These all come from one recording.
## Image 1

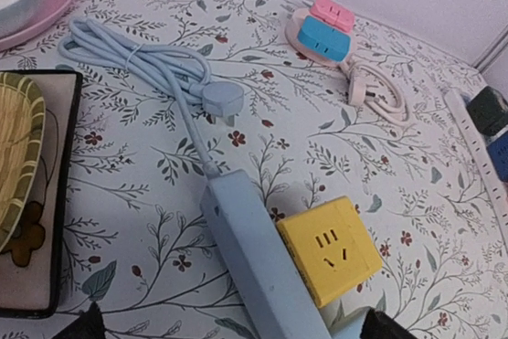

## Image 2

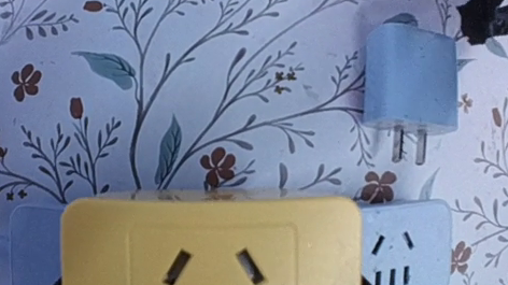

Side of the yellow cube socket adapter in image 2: left.
